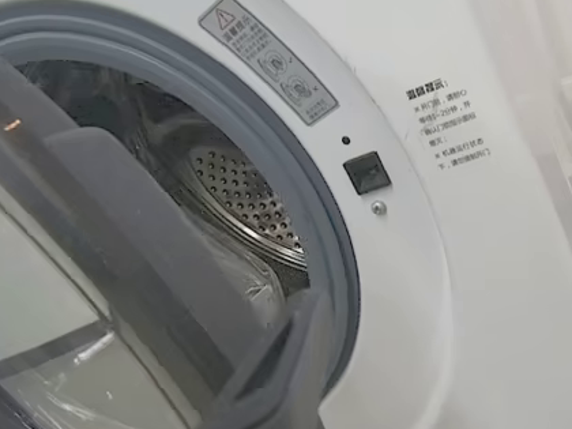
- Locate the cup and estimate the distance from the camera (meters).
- I can't tell, because I don't see any cup.
- Compute the depth of the point at (307, 93) in camera coordinates. Report lengths in meters.
- I'd say 0.352 m.
- Find the steel drum. Give the pixel, then the depth in meters.
- (237, 191), 0.447 m
